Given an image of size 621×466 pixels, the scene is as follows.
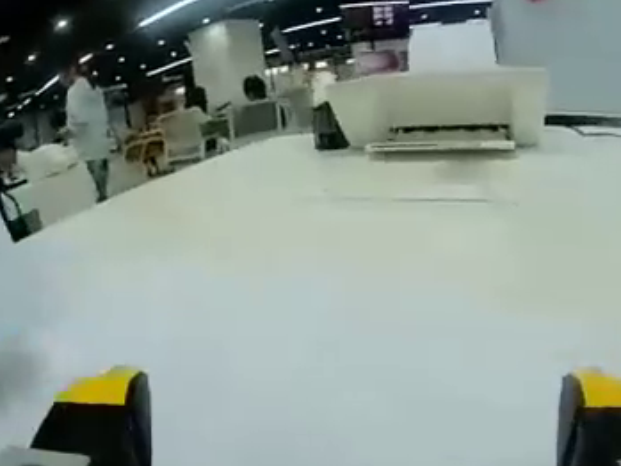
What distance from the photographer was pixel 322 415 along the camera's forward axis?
6.16 inches

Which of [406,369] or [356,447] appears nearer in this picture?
[356,447]

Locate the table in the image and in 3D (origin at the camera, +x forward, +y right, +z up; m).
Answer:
[388,296], at (0.240, 0.051, -0.042)

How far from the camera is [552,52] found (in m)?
0.721

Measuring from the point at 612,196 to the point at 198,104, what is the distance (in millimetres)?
3884

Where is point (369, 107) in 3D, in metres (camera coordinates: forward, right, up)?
(0.679, 0.109, 0.238)

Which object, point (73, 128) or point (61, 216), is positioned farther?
point (73, 128)

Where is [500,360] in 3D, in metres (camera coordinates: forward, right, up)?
(0.162, 0.093, -0.065)

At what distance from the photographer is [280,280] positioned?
0.287 meters

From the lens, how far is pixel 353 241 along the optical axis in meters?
0.335

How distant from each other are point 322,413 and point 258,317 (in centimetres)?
9.7

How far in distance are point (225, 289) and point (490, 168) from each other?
402 mm

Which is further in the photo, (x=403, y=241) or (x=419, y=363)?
(x=403, y=241)

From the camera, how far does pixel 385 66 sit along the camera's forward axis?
2.865 m

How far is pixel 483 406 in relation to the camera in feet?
0.457

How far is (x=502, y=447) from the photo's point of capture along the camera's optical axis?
0.116 metres

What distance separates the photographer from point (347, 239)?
340 millimetres

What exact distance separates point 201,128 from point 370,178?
3.167 metres
